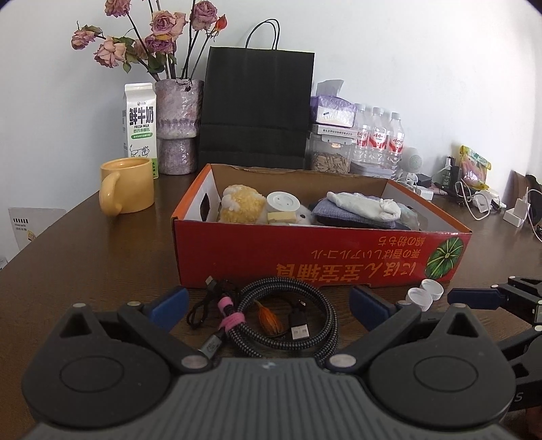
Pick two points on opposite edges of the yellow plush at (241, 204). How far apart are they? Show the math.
Physical span ≈ 5.3 cm
Edge pixels: (221, 204), (266, 204)
Apparent span = 266 − 221 = 45 px
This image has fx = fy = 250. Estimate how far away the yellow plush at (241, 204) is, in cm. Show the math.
Distance from the camera = focal length × physical span / apparent span = 250 × 5.3 / 45 = 29.4 cm
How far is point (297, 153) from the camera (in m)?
0.589
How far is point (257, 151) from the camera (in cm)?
58.5
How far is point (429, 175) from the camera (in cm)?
75.4
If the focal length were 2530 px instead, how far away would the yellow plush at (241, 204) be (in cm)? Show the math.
Distance from the camera = focal length × physical span / apparent span = 2530 × 5.3 / 45 = 298.0 cm
